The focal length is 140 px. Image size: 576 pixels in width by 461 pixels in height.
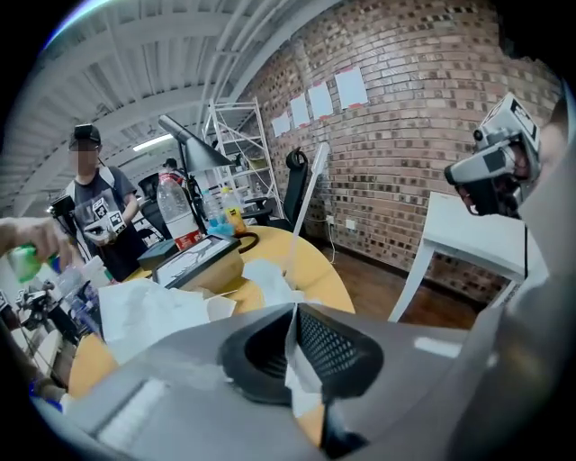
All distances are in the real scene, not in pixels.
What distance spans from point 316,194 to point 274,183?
782 mm

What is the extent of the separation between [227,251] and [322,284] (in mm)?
219

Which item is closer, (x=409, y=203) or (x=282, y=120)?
(x=409, y=203)

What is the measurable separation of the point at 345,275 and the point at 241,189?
176.4 cm

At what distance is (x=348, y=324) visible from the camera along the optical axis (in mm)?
69

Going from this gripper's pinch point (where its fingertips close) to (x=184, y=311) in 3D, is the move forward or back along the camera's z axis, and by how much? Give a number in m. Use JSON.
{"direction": "forward", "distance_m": 0.050}

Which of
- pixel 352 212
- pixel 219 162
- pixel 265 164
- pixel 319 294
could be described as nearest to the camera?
pixel 319 294

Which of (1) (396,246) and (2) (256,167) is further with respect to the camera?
(2) (256,167)

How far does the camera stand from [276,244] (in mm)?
450

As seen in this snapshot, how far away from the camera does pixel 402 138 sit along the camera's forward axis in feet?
1.972

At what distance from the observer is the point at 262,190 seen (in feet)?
7.513

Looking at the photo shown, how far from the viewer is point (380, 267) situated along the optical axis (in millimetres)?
1139

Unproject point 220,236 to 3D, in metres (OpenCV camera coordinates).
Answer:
(-0.195, 0.005, 0.350)

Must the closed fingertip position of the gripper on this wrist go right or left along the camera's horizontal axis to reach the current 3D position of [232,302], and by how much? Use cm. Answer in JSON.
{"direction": "left", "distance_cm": 11.7}

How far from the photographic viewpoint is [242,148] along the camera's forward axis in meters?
1.785

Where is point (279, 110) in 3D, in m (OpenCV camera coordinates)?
(-0.133, -1.425, 1.240)

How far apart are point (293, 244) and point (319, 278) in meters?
0.108

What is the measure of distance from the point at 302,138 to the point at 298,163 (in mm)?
505

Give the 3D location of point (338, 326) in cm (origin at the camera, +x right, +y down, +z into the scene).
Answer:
(2.9, 5.5, 7.0)

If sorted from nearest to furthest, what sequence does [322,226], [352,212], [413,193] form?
[413,193], [352,212], [322,226]

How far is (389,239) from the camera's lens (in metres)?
0.978

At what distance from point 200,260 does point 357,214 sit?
1202 millimetres

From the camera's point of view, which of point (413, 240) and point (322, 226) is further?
point (322, 226)

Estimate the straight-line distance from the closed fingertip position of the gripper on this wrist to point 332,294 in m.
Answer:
0.161

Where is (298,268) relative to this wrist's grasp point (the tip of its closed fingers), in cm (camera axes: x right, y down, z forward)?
(1.0, 3.1, 21.8)

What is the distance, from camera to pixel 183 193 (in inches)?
14.12

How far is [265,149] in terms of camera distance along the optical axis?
1699mm
